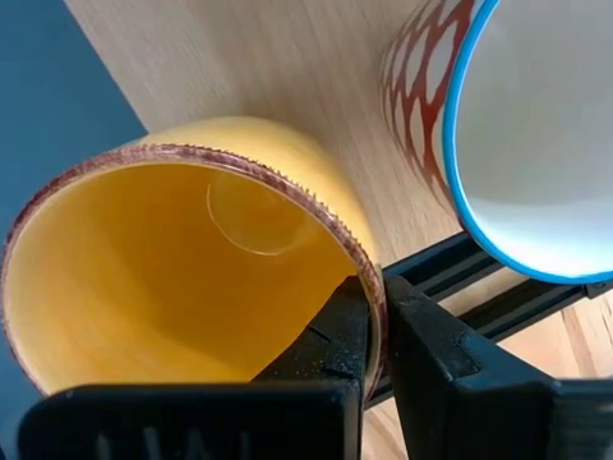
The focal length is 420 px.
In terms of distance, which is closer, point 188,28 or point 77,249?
point 77,249

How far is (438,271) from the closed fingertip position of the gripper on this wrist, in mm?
168

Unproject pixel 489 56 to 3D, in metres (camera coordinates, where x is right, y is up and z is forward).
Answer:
(0.081, 0.077, 0.176)

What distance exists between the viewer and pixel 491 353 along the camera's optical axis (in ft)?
0.208

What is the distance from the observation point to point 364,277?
0.290ft

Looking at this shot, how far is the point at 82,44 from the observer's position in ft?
0.728

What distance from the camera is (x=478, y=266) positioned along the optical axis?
264 millimetres

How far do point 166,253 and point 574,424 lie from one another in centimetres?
13.8

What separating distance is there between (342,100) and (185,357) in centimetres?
13.1

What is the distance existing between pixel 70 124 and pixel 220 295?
0.482ft

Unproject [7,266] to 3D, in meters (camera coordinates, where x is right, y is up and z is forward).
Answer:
(-0.067, -0.008, 0.098)

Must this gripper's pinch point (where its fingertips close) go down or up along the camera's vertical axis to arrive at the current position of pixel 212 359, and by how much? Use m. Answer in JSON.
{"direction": "down", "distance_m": 0.023}

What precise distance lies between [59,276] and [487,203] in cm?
12.0

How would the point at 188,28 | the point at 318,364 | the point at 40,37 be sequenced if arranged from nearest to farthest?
the point at 318,364 < the point at 188,28 < the point at 40,37

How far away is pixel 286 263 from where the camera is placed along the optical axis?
0.175m

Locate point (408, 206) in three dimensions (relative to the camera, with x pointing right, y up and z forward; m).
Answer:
(0.055, 0.013, 0.221)

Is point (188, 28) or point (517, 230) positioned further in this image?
point (188, 28)

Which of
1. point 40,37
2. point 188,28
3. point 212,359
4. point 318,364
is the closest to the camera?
point 318,364

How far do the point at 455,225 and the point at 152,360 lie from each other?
16.9cm

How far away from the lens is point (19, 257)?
10.0cm

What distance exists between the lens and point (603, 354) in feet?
1.068

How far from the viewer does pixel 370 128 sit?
0.659 ft

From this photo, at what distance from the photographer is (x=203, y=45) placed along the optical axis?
18.4 cm

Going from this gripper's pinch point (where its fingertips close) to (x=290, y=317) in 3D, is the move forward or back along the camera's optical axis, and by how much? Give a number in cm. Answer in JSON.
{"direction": "forward", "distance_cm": 4.1}

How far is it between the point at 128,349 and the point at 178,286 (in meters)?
0.030

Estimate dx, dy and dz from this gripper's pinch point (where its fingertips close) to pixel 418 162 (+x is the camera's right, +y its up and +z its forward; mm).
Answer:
(10, 37, 4)

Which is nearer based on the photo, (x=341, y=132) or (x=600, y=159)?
(x=600, y=159)
